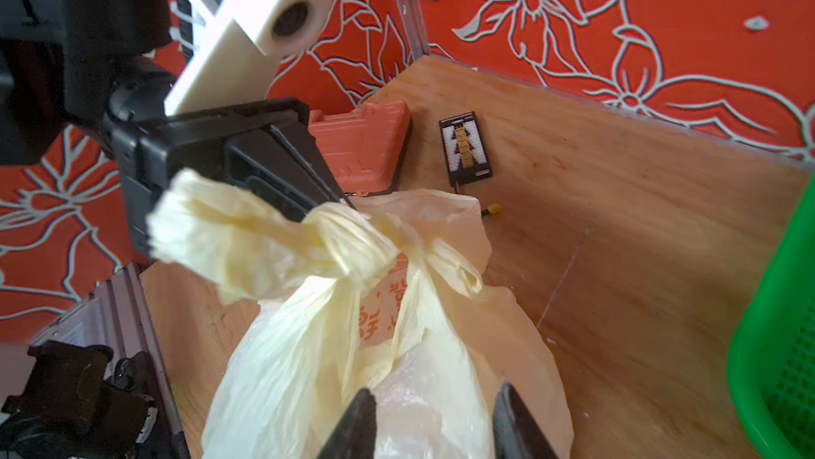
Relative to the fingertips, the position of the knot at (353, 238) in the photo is higher.
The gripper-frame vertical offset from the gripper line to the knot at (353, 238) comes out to 2.0 centimeters up.
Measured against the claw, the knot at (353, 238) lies left.
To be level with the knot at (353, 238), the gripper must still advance 5.0 centimeters.
